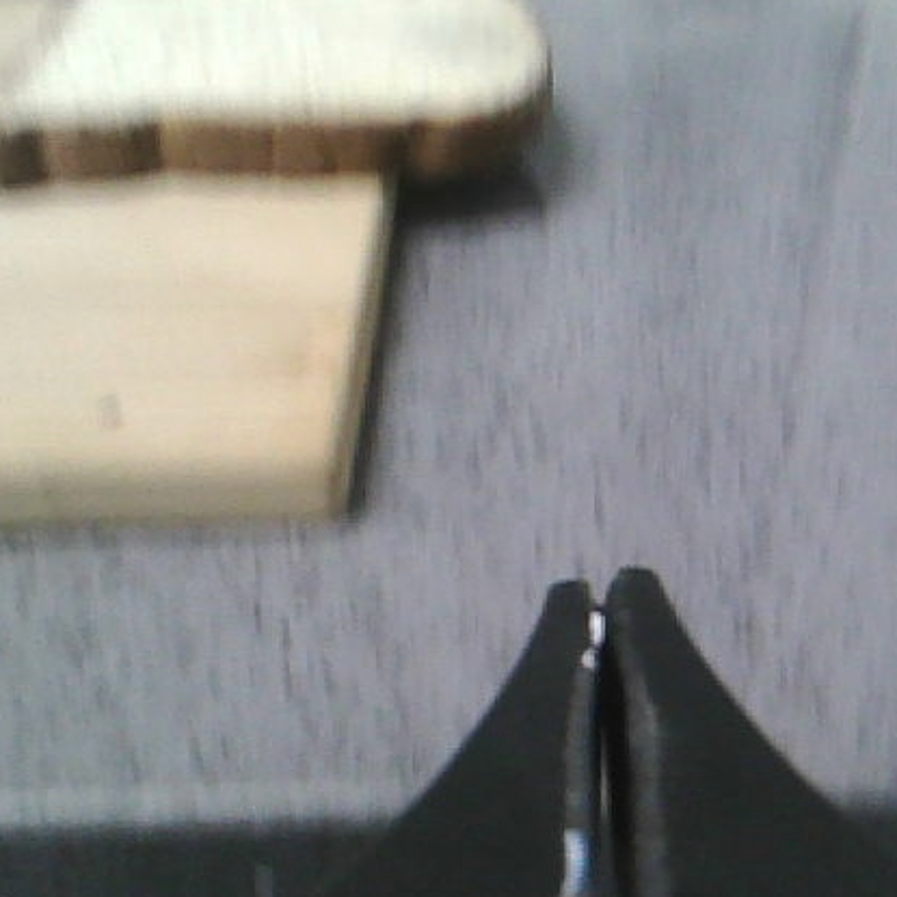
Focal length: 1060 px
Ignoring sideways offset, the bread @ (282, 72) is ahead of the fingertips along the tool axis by 7.6 in.
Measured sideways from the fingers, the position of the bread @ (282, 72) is 3.4 in to the left.
